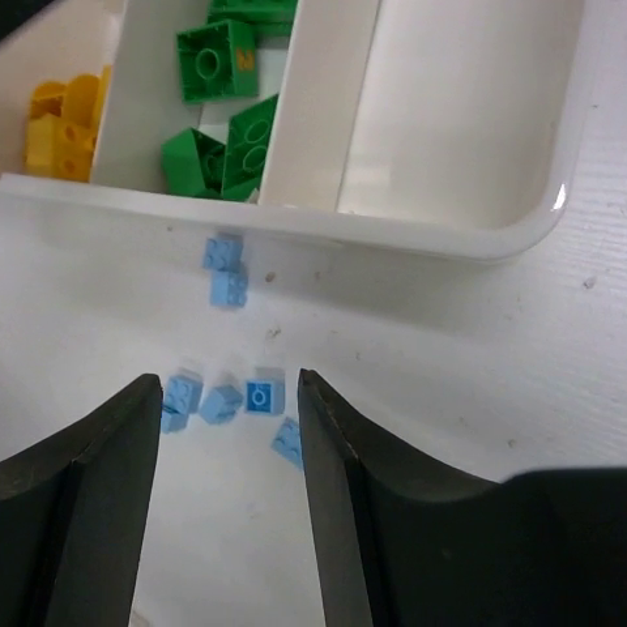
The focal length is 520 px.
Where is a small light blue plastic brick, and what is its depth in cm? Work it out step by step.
Position in the image: (220, 408)
Opposite edges: (205, 420), (236, 389)
Apparent size = sqrt((236 - 205)^2 + (420 - 389)^2) = 44 px
Physical size: about 2.1 cm
Depth = focal length * physical size / apparent size = 520 * 2.1 / 44 = 24.8 cm
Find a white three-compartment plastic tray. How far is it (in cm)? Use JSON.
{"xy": [429, 127], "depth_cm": 20.9}
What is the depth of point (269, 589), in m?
0.24
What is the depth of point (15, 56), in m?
0.27
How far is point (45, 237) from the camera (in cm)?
33.9
